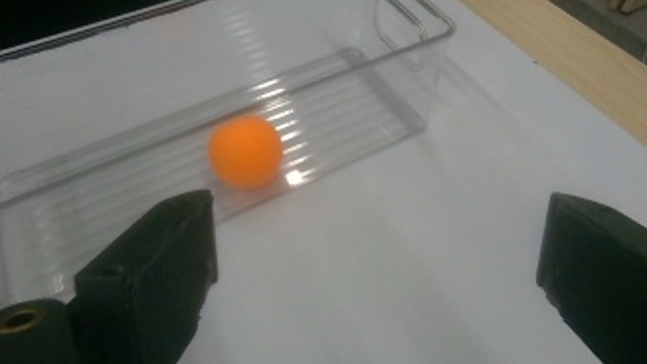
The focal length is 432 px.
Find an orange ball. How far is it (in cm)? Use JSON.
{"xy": [246, 151], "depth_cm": 21.2}
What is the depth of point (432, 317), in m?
0.208
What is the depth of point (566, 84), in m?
0.327
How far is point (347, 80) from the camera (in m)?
0.201
